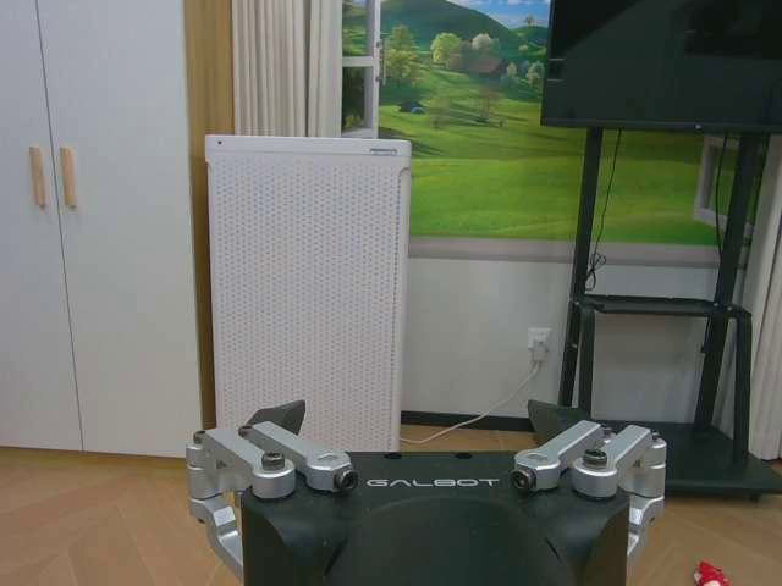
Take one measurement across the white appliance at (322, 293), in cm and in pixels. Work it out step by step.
Actual size ≈ 54.7 cm
Opposite edges: (212, 292), (405, 295)
Size in pixels = √((405 − 212)² + (295 − 292)²) = 193 px
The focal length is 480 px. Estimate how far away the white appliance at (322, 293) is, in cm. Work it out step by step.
Depth = focal length × actual size / size in pixels = 480 × 54.7 / 193 = 136.0 cm
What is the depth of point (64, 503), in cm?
138.3
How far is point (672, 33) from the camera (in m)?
1.392
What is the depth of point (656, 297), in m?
1.737
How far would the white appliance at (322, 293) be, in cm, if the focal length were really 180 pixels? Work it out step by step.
Depth = focal length × actual size / size in pixels = 180 × 54.7 / 193 = 51.0 cm
